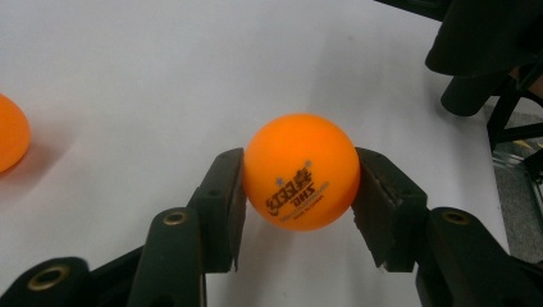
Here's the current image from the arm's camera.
<question>What distance is the orange table tennis ball at (300, 172) from the camera at?</question>
<answer>68 millimeters</answer>
<question>Now find how far the spot at (251, 54) is from the spot at (338, 120).</question>
<answer>84 millimeters</answer>
<question>Which lies at the greater depth: the spot at (251, 54) or the spot at (103, 160)?</question>
<answer>The spot at (251, 54)</answer>
<question>Tell me how far into the scene the spot at (338, 120) sits, measured from the camera.</question>
<answer>182 millimeters</answer>
<question>How far away does the spot at (509, 150) sit from the point where this was shot?</question>
<answer>1177 millimeters</answer>
<question>Need to know how much deeper the spot at (154, 99) is than the spot at (329, 244).</question>
<answer>35 millimeters</answer>
